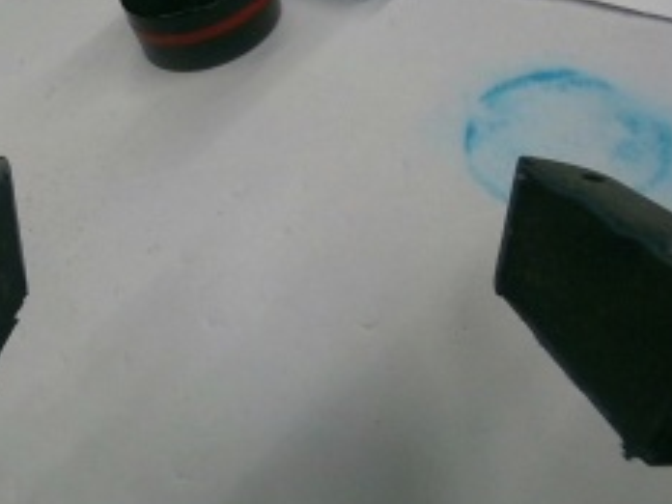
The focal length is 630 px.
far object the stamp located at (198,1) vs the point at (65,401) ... the stamp located at (198,1)
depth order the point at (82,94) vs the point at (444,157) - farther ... the point at (82,94)
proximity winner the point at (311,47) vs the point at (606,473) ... the point at (606,473)
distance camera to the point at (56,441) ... 13.4cm
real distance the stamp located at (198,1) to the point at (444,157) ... 9.2cm
